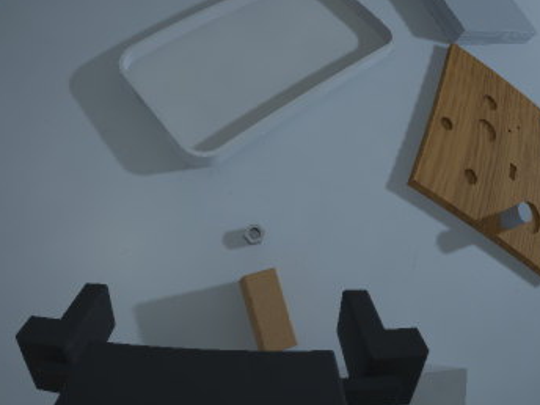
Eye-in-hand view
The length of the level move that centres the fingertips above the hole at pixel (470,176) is 24.4 cm.
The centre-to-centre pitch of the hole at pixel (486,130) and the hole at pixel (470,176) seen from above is 6.3 cm.
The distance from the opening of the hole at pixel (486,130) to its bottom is 0.4 cm.
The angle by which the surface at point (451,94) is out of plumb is 90 deg.
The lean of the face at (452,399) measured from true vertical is 90 deg.
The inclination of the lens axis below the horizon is 69 deg.
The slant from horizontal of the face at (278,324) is 0 deg.
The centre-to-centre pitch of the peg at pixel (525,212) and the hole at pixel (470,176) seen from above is 5.3 cm.
